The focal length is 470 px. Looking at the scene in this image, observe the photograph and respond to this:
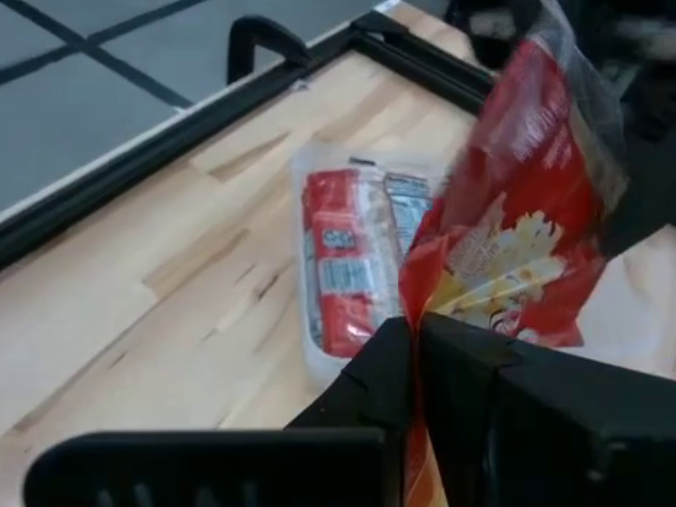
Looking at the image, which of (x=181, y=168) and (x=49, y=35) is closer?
(x=181, y=168)

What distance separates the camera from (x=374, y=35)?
0.646 m

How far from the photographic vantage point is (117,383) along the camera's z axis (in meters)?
0.315

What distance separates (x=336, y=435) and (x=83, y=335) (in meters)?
0.345

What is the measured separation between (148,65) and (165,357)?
178.7cm

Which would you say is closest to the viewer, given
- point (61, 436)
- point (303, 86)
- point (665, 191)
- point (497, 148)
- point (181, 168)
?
point (497, 148)

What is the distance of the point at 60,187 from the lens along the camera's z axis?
0.378m

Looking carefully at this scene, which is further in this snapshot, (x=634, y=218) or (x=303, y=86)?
(x=303, y=86)

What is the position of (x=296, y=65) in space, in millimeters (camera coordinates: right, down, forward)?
(-49, -225, 566)

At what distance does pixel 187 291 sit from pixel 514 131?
0.993 ft

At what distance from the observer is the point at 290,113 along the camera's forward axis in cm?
53.0

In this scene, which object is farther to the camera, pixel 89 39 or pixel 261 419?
pixel 89 39

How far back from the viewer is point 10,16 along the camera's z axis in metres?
1.855

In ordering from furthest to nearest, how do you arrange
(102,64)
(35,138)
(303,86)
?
(102,64) > (35,138) > (303,86)

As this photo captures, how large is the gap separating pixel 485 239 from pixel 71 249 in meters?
0.347

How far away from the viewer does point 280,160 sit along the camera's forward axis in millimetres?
478

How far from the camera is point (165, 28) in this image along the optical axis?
78.86 inches

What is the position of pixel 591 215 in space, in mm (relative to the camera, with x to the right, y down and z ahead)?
(76, -12, 136)

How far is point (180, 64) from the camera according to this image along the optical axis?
1.866 meters

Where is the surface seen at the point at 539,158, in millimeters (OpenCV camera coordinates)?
(53, -25, 119)

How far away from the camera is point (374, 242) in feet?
1.135

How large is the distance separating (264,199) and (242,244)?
58 mm
